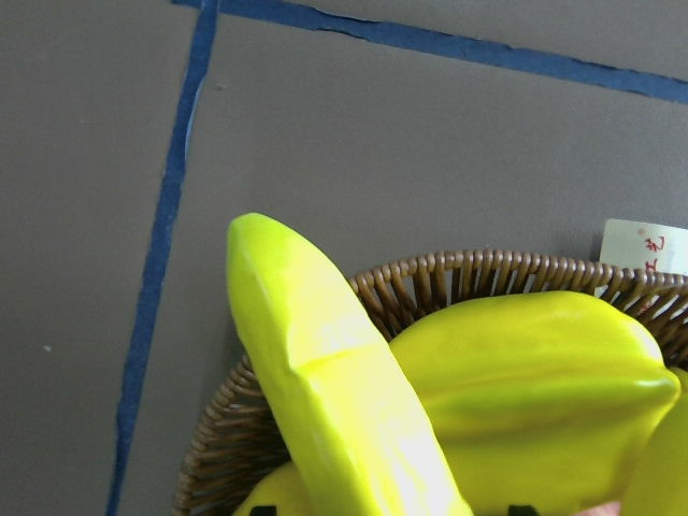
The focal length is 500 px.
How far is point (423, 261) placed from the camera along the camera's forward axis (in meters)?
0.17

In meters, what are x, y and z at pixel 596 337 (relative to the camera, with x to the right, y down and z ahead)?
(0.078, 0.025, 0.155)

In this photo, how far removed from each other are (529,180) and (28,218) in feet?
0.74

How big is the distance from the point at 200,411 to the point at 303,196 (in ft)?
0.35

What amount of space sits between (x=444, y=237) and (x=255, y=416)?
109 millimetres

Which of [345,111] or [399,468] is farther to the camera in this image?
[345,111]

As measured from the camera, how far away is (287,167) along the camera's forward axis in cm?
22.2

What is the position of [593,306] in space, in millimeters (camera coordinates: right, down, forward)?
(82, 17, 164)

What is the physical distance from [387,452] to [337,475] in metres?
0.01

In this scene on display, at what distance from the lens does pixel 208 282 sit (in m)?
0.22

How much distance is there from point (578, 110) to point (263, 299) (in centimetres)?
16.6

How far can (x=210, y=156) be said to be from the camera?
0.22m

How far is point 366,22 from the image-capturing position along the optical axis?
0.22 m

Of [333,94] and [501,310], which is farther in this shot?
[333,94]

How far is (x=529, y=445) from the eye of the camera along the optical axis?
0.490 feet

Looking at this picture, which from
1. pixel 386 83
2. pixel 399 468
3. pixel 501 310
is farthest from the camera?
pixel 386 83

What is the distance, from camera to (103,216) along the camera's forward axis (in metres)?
0.23

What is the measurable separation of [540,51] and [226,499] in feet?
0.75

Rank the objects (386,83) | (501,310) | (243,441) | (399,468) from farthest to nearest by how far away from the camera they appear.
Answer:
1. (386,83)
2. (243,441)
3. (501,310)
4. (399,468)

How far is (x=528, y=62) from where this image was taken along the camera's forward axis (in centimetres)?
21.8

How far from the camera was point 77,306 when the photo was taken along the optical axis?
22.6 centimetres

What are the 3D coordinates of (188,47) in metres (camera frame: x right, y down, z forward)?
(-0.070, -0.093, 0.222)

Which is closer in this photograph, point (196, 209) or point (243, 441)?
point (243, 441)
